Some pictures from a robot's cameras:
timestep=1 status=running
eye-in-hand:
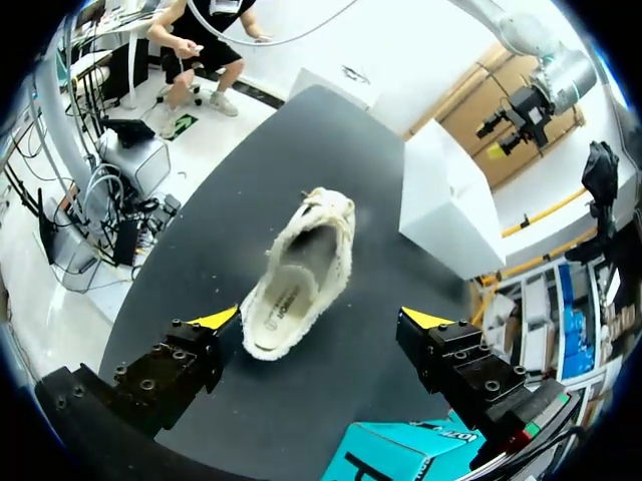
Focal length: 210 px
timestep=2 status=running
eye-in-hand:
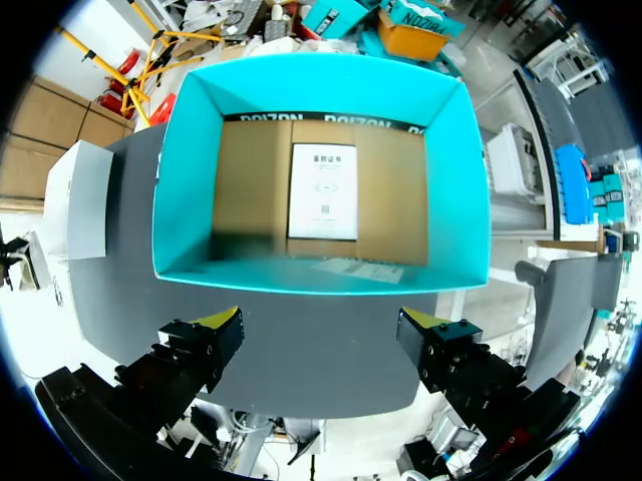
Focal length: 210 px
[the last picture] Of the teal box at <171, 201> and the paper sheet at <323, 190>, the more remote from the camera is the paper sheet.
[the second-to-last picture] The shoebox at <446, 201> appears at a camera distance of 12.9 in.
